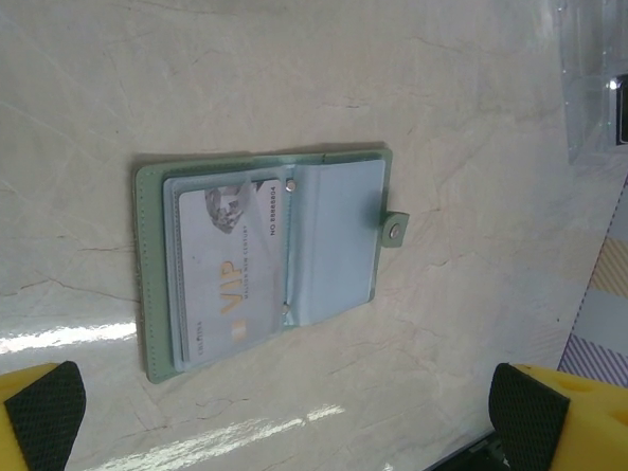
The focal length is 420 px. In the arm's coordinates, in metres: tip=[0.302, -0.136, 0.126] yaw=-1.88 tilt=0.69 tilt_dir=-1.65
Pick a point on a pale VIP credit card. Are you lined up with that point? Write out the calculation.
Pale VIP credit card: at (231, 224)
Going straight down, the gripper lands at: (120, 251)
Gap right in the picture: about 0.048 m
Gap up in the picture: about 0.005 m
Picture right, in the arm's axes = (cos(yaw), sin(yaw)) = (cos(-1.88), sin(-1.88)) = (-0.304, -0.953)
Picture up, in the arm's axes = (-sin(yaw), cos(yaw)) = (0.953, -0.304)
Move = gap right * picture right + gap up * picture up = 0.048 * (-0.304, -0.953) + 0.005 * (0.953, -0.304) = (-0.010, -0.047) m
New position = tip + move = (0.302, -0.136) + (-0.010, -0.047) = (0.292, -0.183) m
Distance to move = sqrt((-0.010)^2 + (-0.047)^2) = 0.048 m
Lined up (within 0.02 m)? 0.048 >= 0.02, so no
